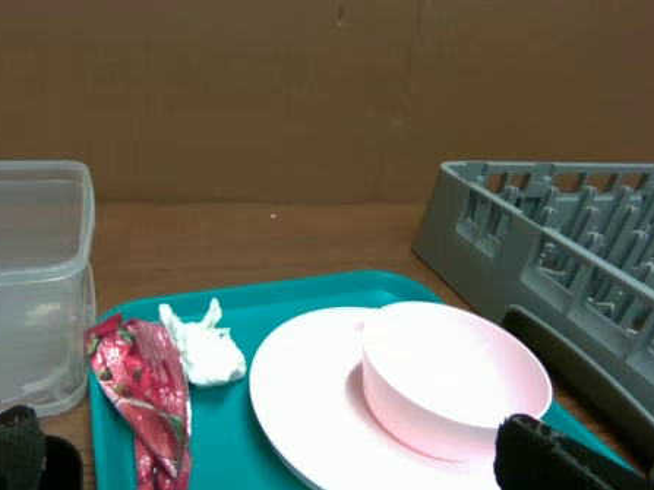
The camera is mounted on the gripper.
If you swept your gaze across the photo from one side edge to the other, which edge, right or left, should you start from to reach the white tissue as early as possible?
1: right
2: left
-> 2
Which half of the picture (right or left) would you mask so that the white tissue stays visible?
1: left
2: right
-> 2
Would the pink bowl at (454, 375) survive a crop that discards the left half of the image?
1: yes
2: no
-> 1
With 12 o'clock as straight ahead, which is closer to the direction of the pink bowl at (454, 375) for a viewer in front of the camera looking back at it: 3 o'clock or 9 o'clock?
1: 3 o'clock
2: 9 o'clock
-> 2
